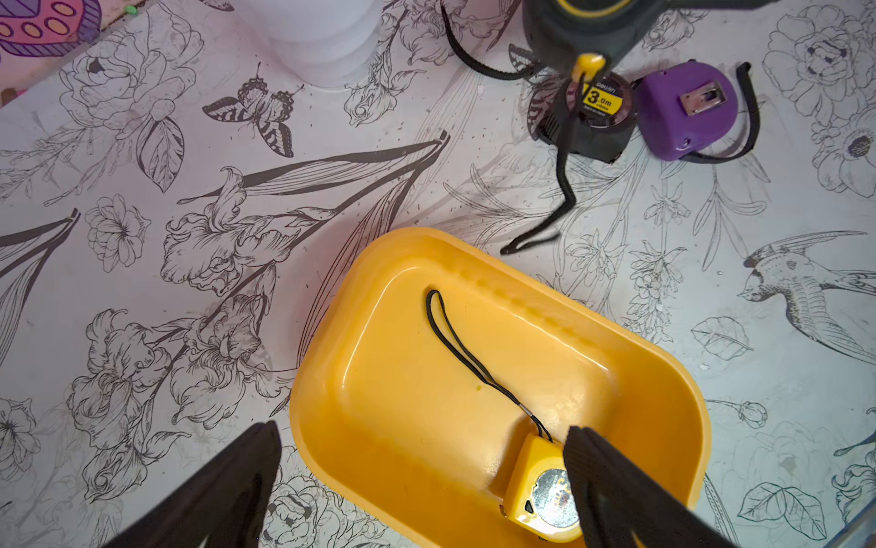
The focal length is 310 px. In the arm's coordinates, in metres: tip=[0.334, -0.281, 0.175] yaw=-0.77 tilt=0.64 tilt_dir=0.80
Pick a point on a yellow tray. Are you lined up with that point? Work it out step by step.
Yellow tray: pixel (409, 436)
Spot straight below the gripper: (427, 369)
Gap right in the picture ≈ -0.015 m
Gap up in the picture ≈ -0.049 m
Picture right, in the arm's axes = (cos(yaw), sin(yaw)) = (cos(-0.77), sin(-0.77)) = (0.718, -0.696)
Picture up, in the arm's axes = (-sin(yaw), cos(yaw)) = (0.696, 0.718)
Move = gap right × picture right + gap up × picture up = -0.015 × (0.718, -0.696) + (-0.049) × (0.696, 0.718) = (-0.045, -0.025) m
Target = tip + move = (0.334, -0.281) + (-0.045, -0.025) = (0.289, -0.306) m
Distance to move = √((-0.045)² + (-0.025)²) = 0.051 m
Lined up (within 0.02 m)? 0.051 ≥ 0.02, so no
